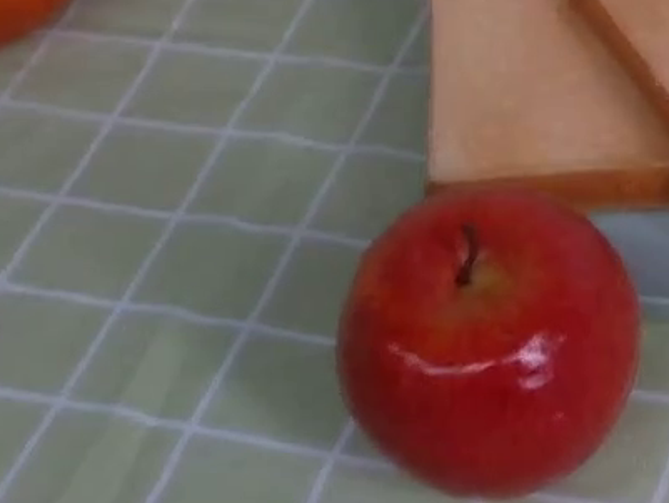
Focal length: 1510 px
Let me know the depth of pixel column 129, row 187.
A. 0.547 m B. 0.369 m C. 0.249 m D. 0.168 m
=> A
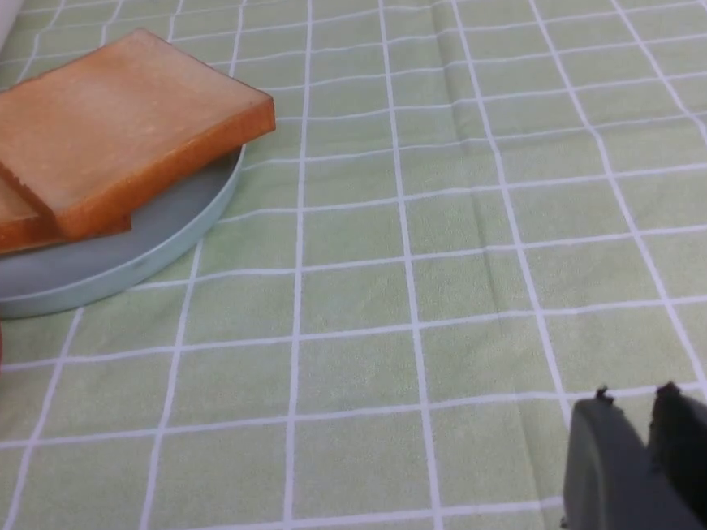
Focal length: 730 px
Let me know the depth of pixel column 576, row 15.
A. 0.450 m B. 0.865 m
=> A
